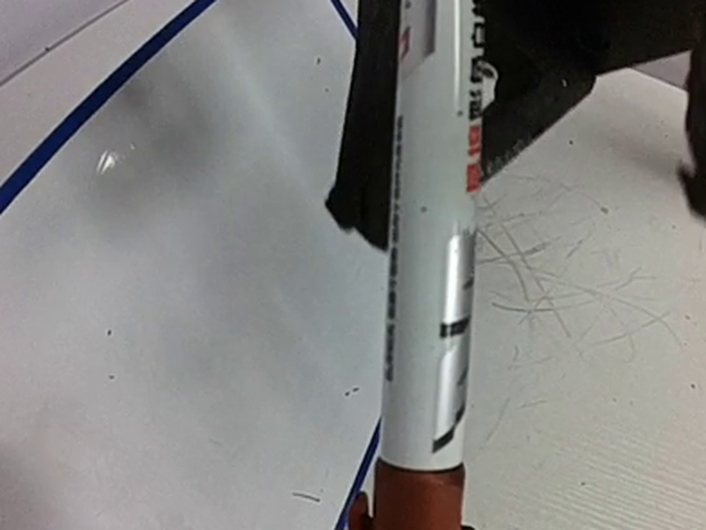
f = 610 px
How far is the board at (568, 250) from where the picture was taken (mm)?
approx. 417 mm

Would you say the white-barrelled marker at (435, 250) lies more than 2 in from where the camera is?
yes

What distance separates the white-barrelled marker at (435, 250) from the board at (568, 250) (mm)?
approx. 378 mm

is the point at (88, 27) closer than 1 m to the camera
yes

